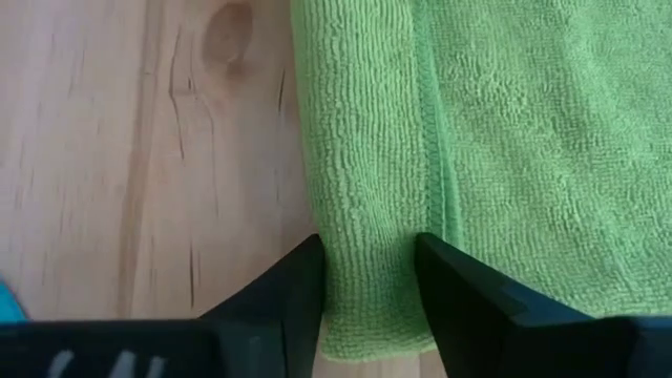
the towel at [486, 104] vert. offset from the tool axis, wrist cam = Up 0.042m
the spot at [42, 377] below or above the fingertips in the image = Below
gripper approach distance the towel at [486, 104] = 0.024m
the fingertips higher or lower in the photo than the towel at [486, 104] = Lower
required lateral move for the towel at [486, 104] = Right
